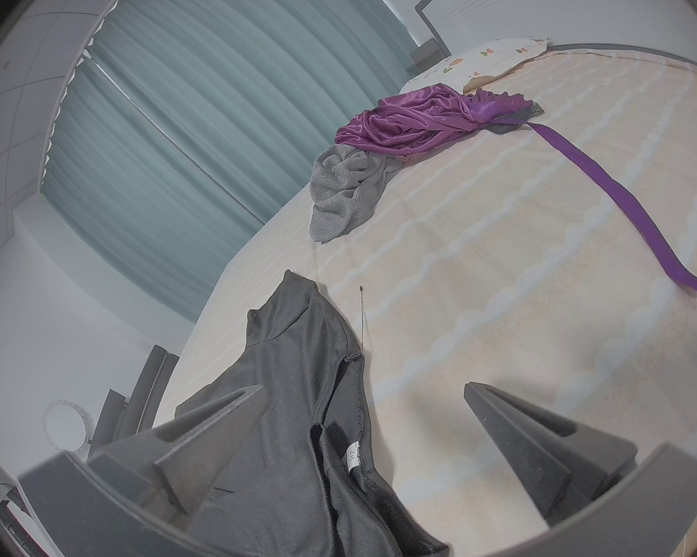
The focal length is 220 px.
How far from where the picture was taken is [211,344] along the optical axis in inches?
22.10

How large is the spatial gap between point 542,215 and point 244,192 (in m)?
1.731

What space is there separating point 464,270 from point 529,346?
84 millimetres

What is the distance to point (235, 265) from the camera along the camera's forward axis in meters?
1.140

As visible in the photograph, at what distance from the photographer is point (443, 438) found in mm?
107

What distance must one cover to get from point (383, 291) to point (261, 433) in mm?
210

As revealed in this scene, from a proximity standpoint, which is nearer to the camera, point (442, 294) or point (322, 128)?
point (442, 294)

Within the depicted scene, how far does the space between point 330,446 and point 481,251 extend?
0.202m

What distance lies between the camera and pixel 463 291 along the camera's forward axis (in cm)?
16.1

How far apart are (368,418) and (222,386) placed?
0.332 metres

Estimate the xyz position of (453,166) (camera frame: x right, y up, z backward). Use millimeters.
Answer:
(156, 169, -282)

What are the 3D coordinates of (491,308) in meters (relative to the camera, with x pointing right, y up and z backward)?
(0.103, -0.021, -0.137)

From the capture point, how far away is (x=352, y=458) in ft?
0.401

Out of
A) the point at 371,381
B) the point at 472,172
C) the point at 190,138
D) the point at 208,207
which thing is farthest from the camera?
the point at 208,207

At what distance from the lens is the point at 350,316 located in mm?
238

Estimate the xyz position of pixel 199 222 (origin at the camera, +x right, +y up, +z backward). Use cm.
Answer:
(-122.7, 46.2, -155.4)

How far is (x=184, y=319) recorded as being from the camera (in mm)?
2147

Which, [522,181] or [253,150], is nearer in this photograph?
[522,181]

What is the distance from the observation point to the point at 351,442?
138mm

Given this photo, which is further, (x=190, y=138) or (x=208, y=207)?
(x=208, y=207)

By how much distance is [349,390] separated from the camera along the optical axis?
174mm

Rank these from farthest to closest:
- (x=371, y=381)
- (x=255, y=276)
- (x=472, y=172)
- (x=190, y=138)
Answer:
(x=190, y=138), (x=255, y=276), (x=472, y=172), (x=371, y=381)

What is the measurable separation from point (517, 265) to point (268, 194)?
1663 millimetres
